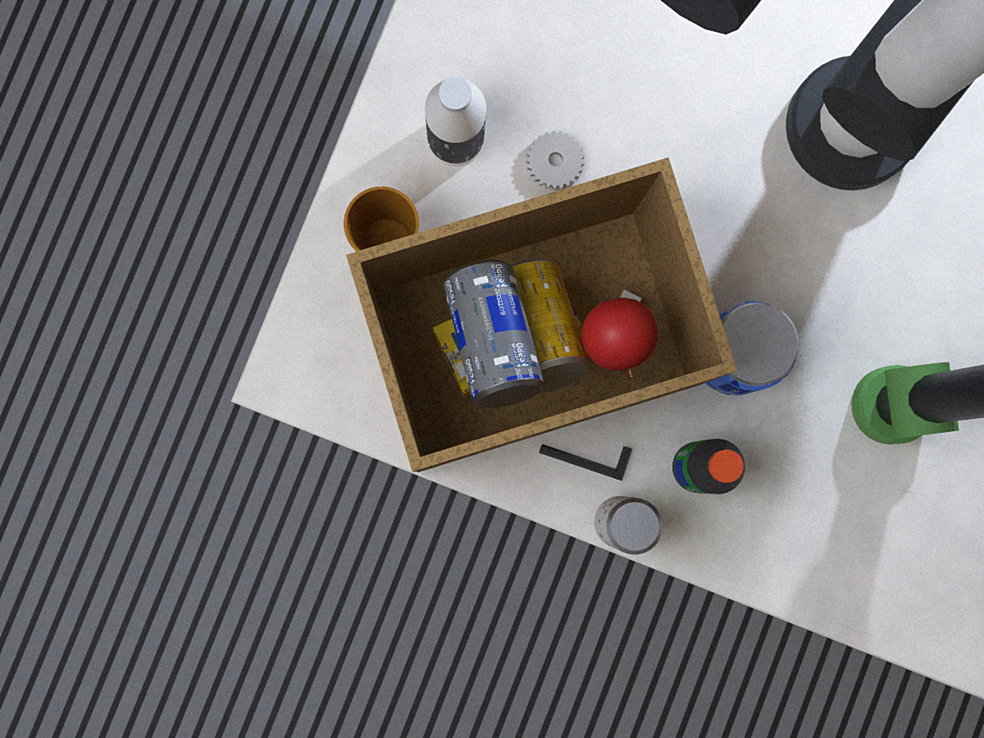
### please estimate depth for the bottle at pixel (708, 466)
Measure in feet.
4.5 feet

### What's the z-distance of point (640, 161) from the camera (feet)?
5.1 feet

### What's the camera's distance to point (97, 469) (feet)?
7.2 feet

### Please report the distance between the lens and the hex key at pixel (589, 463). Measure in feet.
5.0 feet

